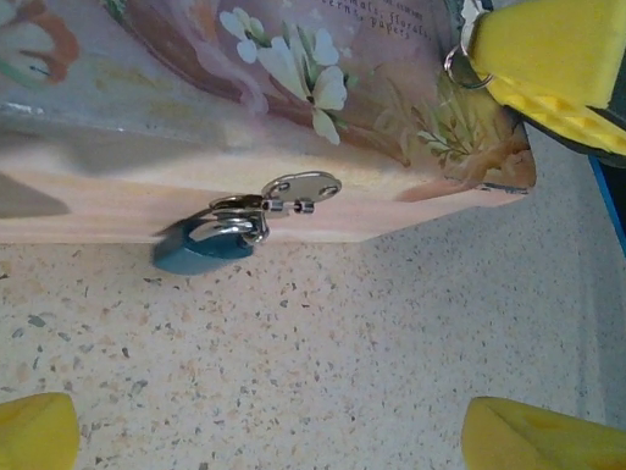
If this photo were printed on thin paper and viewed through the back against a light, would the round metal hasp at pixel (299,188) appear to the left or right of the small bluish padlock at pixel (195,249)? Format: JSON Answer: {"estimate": "left"}
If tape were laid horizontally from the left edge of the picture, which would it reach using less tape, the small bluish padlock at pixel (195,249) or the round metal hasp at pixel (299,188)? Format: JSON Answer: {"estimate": "the small bluish padlock"}
